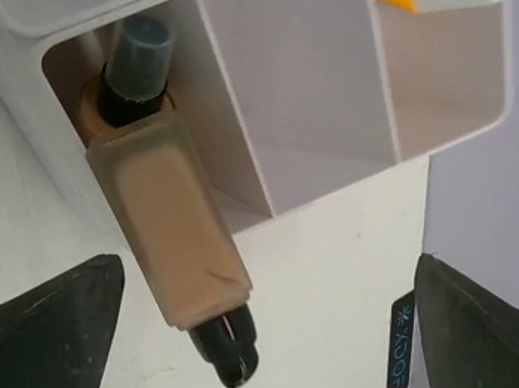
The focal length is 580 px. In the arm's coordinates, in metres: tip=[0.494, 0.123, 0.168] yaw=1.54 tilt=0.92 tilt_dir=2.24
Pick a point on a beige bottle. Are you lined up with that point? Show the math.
Beige bottle: at (144, 159)
Where the gripper would land if it went straight down: (152, 216)
Offset right in the image ~ 0.000 m
Offset up in the image ~ 0.018 m
Image right, in the arm's axes = (cos(yaw), sin(yaw)) = (cos(1.54), sin(1.54)) = (0.031, 1.000)
Image up, in the arm's axes = (-sin(yaw), cos(yaw)) = (-1.000, 0.031)
Move = offset right * image right + offset up * image up = 0.000 * (0.031, 1.000) + 0.018 * (-1.000, 0.031) = (-0.018, 0.001) m
Target = tip + move = (0.494, 0.123) + (-0.018, 0.001) = (0.476, 0.124) m
Length of the move = sqrt((-0.018)**2 + 0.001**2) = 0.018 m
Lined up (within 0.02 m)? 0.018 < 0.02, so yes
